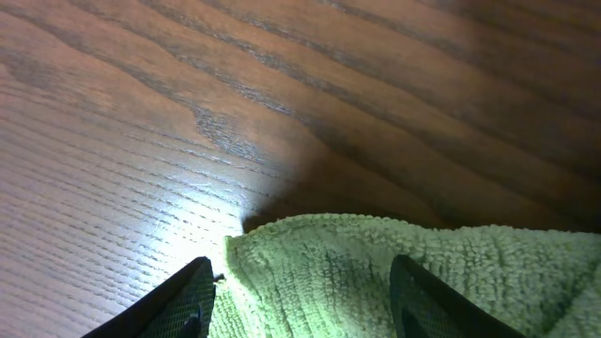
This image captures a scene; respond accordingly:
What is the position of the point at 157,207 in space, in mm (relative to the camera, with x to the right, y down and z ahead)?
(-57, 16, 123)

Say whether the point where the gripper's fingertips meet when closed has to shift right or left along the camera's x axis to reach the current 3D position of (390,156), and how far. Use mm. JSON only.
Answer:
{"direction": "right", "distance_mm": 34}

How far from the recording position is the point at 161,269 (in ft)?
0.410

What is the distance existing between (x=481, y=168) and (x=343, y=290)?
0.213 ft

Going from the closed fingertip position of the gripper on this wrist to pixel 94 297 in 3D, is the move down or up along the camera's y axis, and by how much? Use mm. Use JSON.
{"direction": "down", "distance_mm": 21}

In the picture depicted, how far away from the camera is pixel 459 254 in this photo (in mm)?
98

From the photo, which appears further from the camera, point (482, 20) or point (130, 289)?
point (130, 289)

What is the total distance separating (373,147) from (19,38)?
0.147 meters

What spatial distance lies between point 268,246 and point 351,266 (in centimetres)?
2.9

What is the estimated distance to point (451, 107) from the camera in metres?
0.107

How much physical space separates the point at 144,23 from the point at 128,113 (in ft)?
0.115

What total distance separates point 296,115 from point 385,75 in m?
0.035

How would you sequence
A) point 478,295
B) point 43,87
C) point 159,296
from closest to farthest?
point 159,296 < point 478,295 < point 43,87

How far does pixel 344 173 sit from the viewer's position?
113 millimetres

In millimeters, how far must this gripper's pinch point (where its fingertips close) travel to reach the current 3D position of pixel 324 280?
12

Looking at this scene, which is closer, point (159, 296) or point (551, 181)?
point (159, 296)

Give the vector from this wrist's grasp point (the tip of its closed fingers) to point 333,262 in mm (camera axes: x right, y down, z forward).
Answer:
(12, -3, 7)

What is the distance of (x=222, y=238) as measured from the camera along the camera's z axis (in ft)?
0.396

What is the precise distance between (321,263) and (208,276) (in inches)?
1.43

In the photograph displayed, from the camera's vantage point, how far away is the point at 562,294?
3.74 inches

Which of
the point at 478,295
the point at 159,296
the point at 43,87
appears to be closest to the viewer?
the point at 159,296

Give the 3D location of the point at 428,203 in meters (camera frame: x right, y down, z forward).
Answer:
(0.048, 0.013, 0.111)

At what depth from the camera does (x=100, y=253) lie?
0.127 metres

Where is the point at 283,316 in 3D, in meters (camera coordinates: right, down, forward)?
(-0.005, 0.052, 0.107)

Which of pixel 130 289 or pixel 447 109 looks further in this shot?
pixel 130 289

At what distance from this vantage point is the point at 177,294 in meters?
0.070

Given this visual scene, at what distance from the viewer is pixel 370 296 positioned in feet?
0.334
